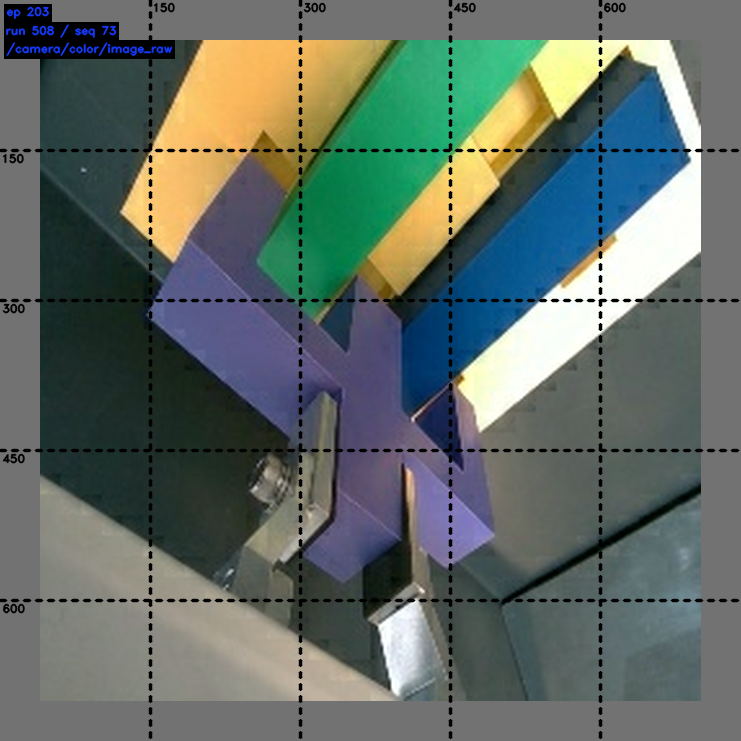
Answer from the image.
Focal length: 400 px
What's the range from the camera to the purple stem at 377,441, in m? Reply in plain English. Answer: Judging by eye, the purple stem at 377,441 is 0.150 meters from the camera.
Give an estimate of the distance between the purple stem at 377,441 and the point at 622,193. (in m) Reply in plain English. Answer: A straight line from the purple stem at 377,441 to the point at 622,193 would be 0.136 meters long.
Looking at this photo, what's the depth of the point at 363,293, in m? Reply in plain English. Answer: The depth at the point at 363,293 is 0.194 meters.
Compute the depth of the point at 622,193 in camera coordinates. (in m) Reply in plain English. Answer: The distance from the camera to the point at 622,193 comes out to 0.176 meters.
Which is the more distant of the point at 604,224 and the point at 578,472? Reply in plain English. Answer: Looking at the point at 604,224 and the point at 578,472, the one further back is the point at 578,472.
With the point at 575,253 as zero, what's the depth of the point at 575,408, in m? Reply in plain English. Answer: Measured from the camera, the point at 575,408 sits behind the point at 575,253 by 0.148 meters.
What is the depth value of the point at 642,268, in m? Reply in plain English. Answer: Judging by eye, the point at 642,268 is 0.221 meters from the camera.
